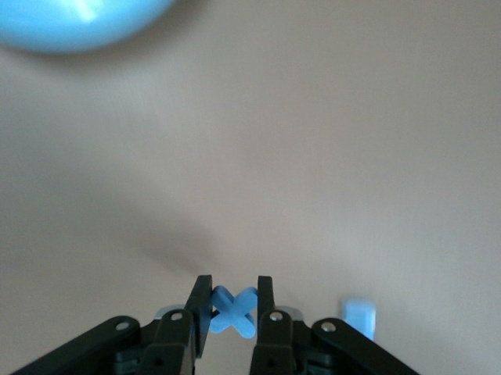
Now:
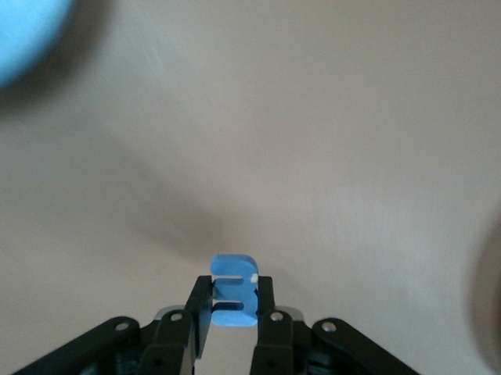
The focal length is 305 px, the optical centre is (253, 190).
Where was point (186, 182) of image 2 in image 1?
[289, 128]
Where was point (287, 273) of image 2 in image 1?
[383, 211]
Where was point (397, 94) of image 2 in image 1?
[465, 48]
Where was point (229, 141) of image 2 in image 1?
[326, 90]
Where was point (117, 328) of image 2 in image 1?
on the gripper
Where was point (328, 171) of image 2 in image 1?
[412, 115]
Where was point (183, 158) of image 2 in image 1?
[286, 106]
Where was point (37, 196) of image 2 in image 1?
[149, 145]
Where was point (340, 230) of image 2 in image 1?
[426, 168]
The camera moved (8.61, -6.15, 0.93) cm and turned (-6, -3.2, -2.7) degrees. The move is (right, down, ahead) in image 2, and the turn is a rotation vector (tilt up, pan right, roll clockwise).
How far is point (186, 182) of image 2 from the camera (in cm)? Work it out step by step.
Same point in image 1: (289, 128)
Lens distortion: small
Without the rotation = (289, 128) rotated by (6, 3.2, 2.7) degrees = (311, 95)
Shift in x = 311 − 186 = 125 px
Pixels from centre = 311 − 253 = 58 px
Depth = (focal length × move right − pixels from centre × move ahead) / shift = (305 × 8.61 − 58 × 0.93) / 125 = (2626.05 − 53.94) / 125 = 2572.11 / 125 = 20.6 cm
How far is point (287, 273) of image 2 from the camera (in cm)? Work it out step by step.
Same point in image 1: (383, 211)
Lens distortion: small
Without the rotation = (383, 211) rotated by (6, 3.2, 2.7) degrees = (403, 186)
Shift in x = 403 − 287 = 116 px
Pixels from centre = 403 − 253 = 150 px
Depth = (focal length × move right − pixels from centre × move ahead) / shift = (305 × 8.61 − 150 × 0.93) / 116 = (2626.05 − 139.5) / 116 = 2486.55 / 116 = 21.4 cm
